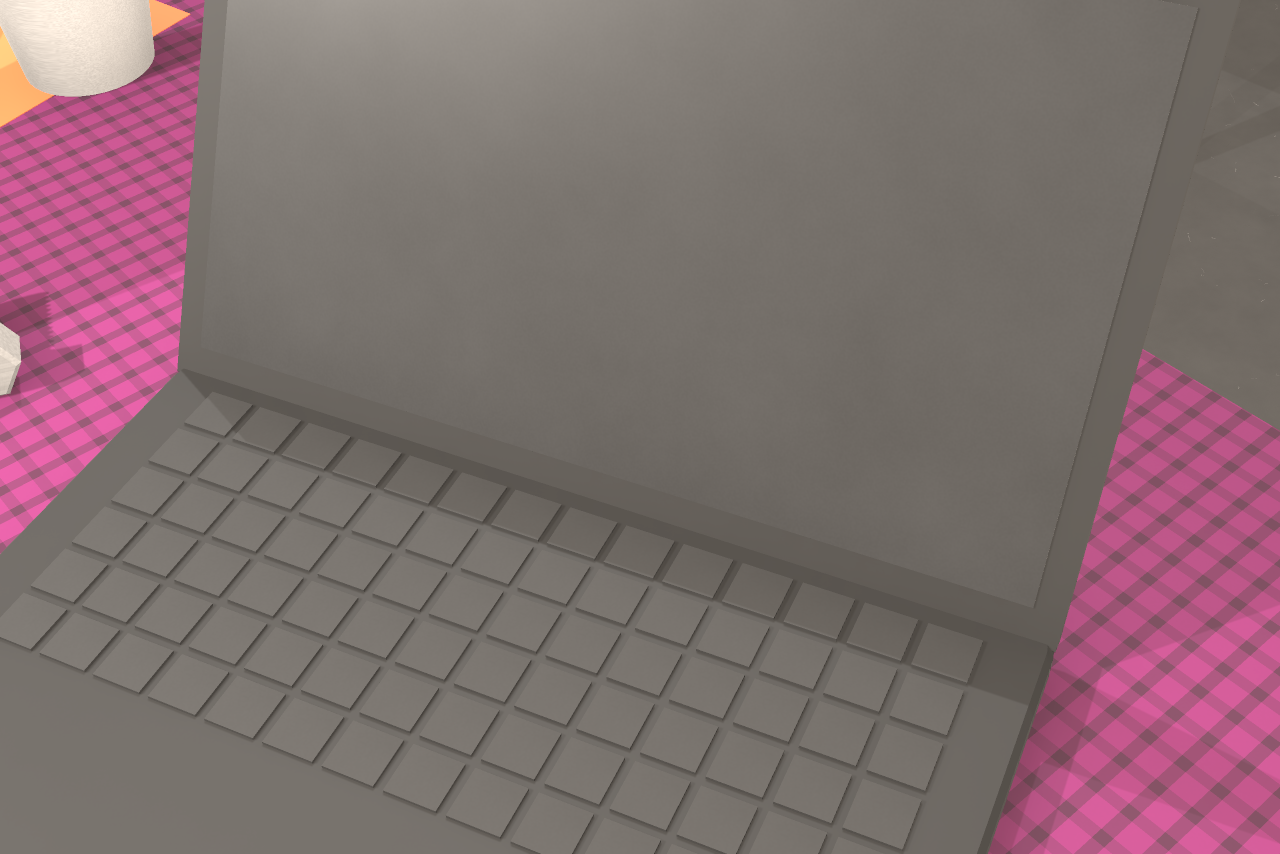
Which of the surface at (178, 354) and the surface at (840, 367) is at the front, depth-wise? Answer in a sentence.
In this photo, of the surface at (178, 354) and the surface at (840, 367), the one closer to the camera is the surface at (840, 367).
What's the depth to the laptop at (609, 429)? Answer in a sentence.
The range from the camera to the laptop at (609, 429) is 49.4 cm.
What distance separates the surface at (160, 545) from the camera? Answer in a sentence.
From the lens, the surface at (160, 545) is about 49.2 cm away.
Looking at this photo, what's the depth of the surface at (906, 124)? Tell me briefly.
The surface at (906, 124) sits 43.6 cm from the camera.
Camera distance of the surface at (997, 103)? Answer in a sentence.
Seen from the camera, the surface at (997, 103) lies at a depth of 42.5 cm.
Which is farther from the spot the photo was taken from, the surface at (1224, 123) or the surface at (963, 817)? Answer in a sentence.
Measured from the camera, the farther of the surface at (1224, 123) and the surface at (963, 817) is the surface at (1224, 123).
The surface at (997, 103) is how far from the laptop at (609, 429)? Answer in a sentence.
Measured point to point, the laptop at (609, 429) and the surface at (997, 103) are 15.0 cm apart.
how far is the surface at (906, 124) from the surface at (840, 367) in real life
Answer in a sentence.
The segment joining the surface at (840, 367) and the surface at (906, 124) has a length of 7.0 cm.
